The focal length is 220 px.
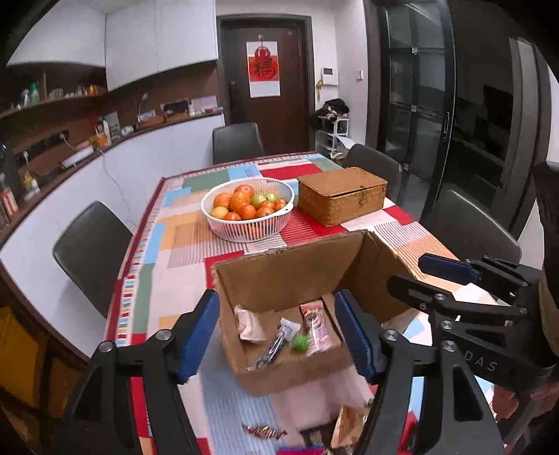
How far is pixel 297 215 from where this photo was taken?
62.8 cm

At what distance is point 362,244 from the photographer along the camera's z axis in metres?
0.323

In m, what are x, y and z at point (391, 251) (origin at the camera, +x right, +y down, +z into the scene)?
(0.158, 0.019, 0.266)

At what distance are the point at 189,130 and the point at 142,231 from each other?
1360 mm

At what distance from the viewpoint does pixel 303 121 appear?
7.268 ft

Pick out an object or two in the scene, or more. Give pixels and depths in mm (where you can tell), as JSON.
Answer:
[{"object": "twisted candy", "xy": [264, 432]}, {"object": "green lollipop", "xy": [301, 342], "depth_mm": 303}, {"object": "white fruit basket", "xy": [250, 231], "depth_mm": 510}, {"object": "dark wrapper", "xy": [271, 350], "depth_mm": 288}, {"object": "white packet", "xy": [248, 324], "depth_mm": 311}, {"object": "open cardboard box", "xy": [290, 277], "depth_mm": 318}]

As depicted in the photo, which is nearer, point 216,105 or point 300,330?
point 300,330

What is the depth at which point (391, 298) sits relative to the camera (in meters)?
0.277

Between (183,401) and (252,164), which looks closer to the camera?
(183,401)

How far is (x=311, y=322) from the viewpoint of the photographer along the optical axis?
33.2cm

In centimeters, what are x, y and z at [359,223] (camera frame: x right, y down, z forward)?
(23.3, -4.1, 58.0)

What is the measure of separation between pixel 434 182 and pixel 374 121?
79.0 cm

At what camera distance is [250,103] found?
1.974m

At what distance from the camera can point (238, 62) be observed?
1.659 metres

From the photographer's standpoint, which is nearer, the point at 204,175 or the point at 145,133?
the point at 204,175

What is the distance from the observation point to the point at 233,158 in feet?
5.005

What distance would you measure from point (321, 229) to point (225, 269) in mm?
356

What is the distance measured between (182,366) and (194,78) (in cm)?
224.2
